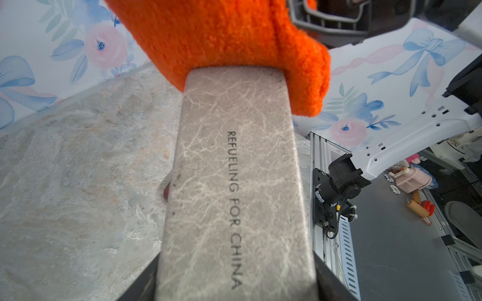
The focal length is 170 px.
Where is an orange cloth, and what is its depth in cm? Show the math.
Pixel: (230, 39)
Opposite edges: (122, 22), (330, 65)
Size in pixels = √((330 − 122)² + (65 − 22)²) = 212 px
Actual size ≈ 12.1 cm
Distance from the camera = focal length × actual size ÷ size in pixels = 170 × 12.1 ÷ 212 = 9.7 cm
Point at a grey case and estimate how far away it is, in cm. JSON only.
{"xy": [235, 181], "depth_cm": 8.6}
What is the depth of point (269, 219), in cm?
7.8
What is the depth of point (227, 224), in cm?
7.6
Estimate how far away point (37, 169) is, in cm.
33.3
